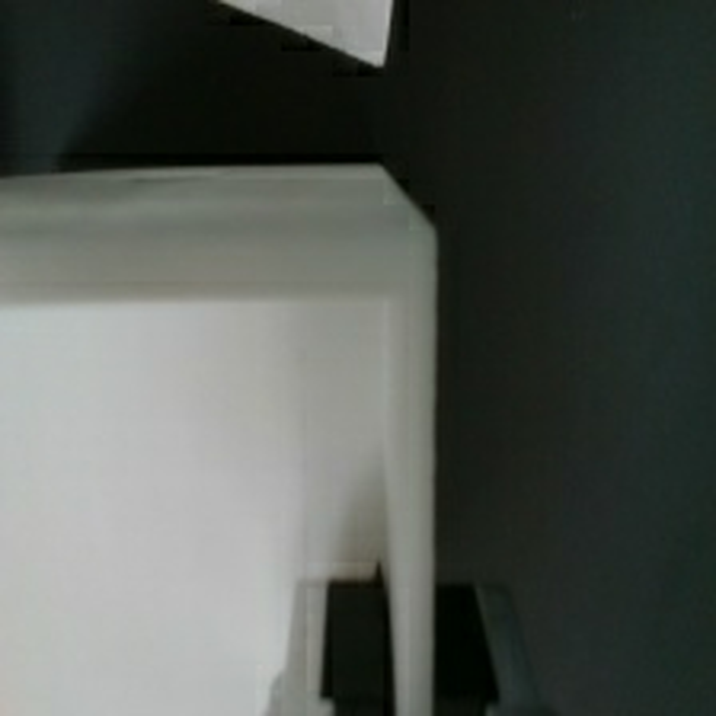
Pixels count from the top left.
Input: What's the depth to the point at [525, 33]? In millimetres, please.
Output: 166 millimetres
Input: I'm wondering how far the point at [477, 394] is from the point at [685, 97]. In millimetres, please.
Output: 88 millimetres
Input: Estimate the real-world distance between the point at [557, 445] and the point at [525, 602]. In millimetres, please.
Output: 37 millimetres
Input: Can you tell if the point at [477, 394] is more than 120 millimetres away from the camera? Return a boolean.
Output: true
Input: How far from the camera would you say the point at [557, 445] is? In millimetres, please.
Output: 185 millimetres
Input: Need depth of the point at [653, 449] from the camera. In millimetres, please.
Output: 186 millimetres
